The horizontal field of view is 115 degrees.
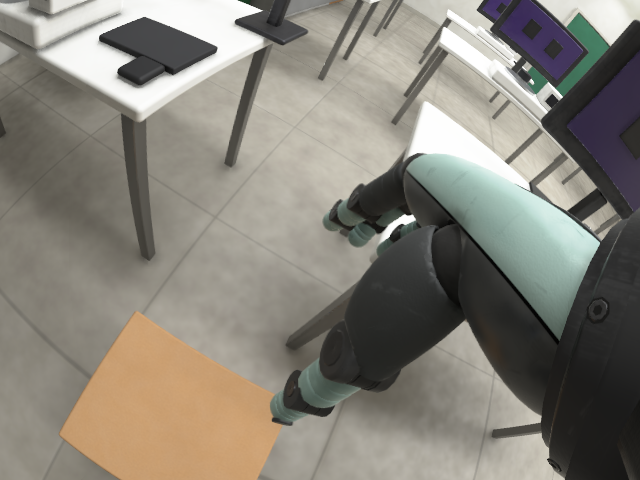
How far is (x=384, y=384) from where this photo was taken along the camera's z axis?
9.5 centimetres

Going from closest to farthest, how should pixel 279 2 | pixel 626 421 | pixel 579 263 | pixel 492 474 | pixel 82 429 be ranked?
pixel 626 421 < pixel 579 263 < pixel 82 429 < pixel 279 2 < pixel 492 474

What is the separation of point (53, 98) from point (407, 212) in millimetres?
2012

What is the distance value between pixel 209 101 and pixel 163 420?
5.297ft

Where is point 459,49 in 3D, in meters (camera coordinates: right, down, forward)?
(0.935, -1.277, 1.739)

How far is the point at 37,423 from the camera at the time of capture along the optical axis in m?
0.625

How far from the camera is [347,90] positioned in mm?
2247

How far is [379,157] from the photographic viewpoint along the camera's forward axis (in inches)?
76.33

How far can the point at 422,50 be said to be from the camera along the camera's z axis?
377.4 centimetres

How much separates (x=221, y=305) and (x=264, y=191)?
584 mm

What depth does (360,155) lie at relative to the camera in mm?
1872

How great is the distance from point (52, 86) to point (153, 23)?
4.409 ft

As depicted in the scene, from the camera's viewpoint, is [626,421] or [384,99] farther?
[384,99]

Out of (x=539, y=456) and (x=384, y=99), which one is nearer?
(x=539, y=456)

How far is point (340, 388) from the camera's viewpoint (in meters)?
0.100

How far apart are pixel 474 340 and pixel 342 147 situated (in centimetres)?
132.3

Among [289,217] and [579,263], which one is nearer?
[579,263]

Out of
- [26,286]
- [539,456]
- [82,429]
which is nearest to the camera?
[82,429]

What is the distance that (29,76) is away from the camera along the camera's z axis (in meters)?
1.211

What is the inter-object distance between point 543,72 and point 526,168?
147.0cm

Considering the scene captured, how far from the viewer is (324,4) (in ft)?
10.792

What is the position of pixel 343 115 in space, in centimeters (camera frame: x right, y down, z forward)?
(15.8, -83.6, 203.5)

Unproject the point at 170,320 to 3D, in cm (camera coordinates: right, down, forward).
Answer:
(-52.3, 28.2, 101.3)
